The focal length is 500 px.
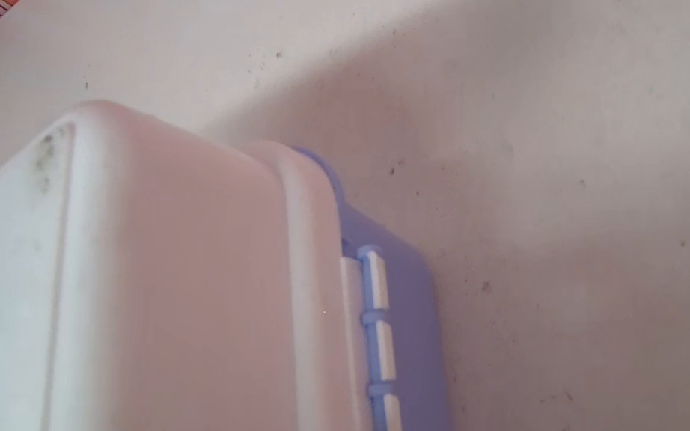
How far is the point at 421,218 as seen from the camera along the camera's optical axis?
0.195 m

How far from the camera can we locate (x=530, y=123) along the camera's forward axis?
179mm

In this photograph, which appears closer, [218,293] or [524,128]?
[218,293]

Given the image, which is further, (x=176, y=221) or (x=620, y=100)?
(x=620, y=100)

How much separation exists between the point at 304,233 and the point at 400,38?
0.146 m

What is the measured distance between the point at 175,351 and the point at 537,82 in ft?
0.499

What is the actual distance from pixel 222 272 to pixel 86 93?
0.387 meters

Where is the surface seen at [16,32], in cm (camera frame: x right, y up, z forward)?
(-35.1, 18.1, 57.6)

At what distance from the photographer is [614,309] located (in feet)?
0.477

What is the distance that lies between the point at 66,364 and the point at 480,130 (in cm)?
15.4

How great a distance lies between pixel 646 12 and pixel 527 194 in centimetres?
6.5

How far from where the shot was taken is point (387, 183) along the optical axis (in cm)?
21.0

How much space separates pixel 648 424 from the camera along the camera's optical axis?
0.433ft

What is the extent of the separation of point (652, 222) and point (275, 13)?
0.728 feet

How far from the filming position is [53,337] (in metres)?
0.086

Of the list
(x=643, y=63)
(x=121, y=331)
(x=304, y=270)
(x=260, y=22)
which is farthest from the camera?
(x=260, y=22)

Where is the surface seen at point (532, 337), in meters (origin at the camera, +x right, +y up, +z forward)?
(0.061, -0.037, 0.158)

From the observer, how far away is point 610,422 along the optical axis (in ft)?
0.452

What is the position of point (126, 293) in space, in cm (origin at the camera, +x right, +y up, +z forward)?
(-3.7, -1.3, 8.6)

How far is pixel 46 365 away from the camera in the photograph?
0.084 m

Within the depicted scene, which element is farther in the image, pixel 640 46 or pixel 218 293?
pixel 640 46

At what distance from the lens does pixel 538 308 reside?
0.159 metres

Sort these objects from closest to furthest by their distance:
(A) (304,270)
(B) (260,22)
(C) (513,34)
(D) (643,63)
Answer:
(A) (304,270) → (D) (643,63) → (C) (513,34) → (B) (260,22)
